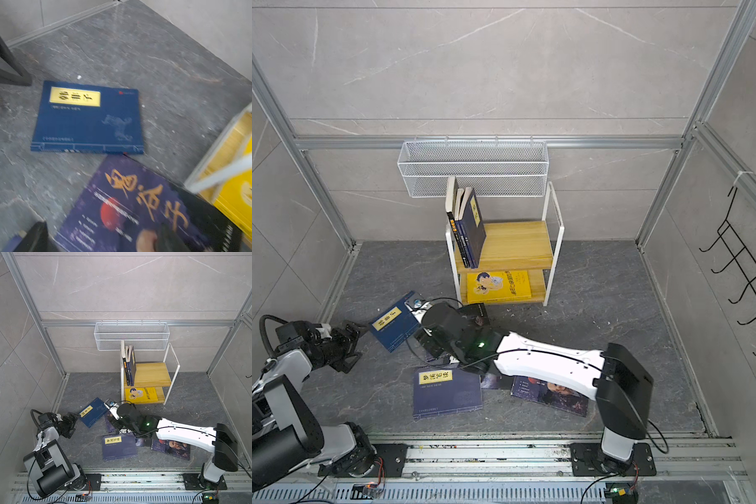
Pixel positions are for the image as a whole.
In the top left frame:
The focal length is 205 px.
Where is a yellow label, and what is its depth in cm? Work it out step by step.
Pixel: (75, 97)
Edges: (50, 94), (100, 99)
Span in pixels = sqrt((100 - 50)**2 + (99 - 94)**2) = 50 px
Real span ~ 9.3 cm
Distance from the camera = focal length * real span / span in pixels = 205 * 9.3 / 50 = 38.1 cm
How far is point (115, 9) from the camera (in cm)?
58.0
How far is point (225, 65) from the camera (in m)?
0.510
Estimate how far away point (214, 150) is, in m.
0.333
